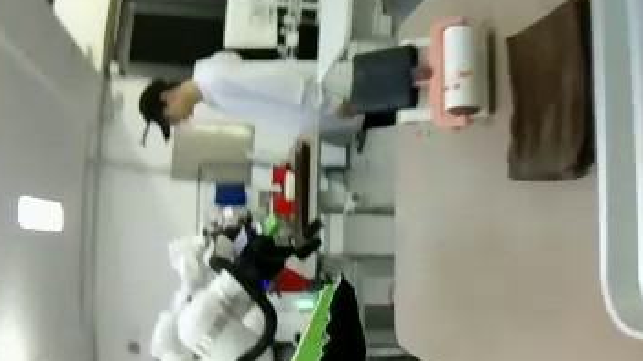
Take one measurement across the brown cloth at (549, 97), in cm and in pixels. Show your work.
Physical size ≈ 16.2 cm
Edge pixels: (548, 16), (551, 180)
Apparent size = sqrt((551 - 548)^2 + (180 - 16)^2) = 164 px
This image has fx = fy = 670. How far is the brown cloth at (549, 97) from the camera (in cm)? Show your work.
Depth = focal length * physical size / apparent size = 670 * 16.2 / 164 = 66.2 cm
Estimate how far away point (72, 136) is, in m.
5.060
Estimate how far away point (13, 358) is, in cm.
336.5
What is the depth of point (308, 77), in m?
2.586
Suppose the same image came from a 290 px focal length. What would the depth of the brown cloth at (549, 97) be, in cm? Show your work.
Depth = focal length * physical size / apparent size = 290 * 16.2 / 164 = 28.6 cm
